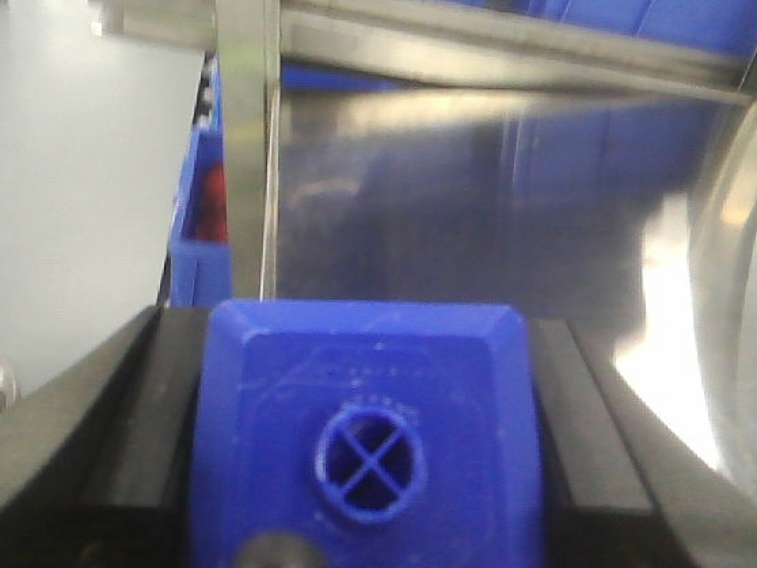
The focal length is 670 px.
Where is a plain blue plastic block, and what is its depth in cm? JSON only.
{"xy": [366, 429], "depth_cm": 7.9}
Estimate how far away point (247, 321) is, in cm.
8.4
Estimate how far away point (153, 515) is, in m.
0.074
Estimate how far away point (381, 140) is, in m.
0.632
